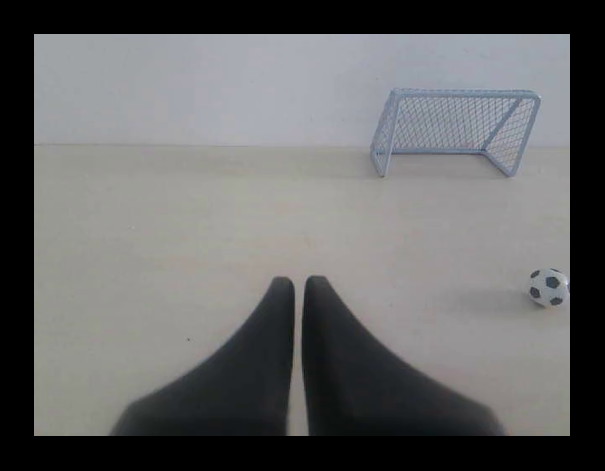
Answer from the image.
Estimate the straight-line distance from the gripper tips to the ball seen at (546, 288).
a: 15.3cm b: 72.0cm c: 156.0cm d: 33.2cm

d

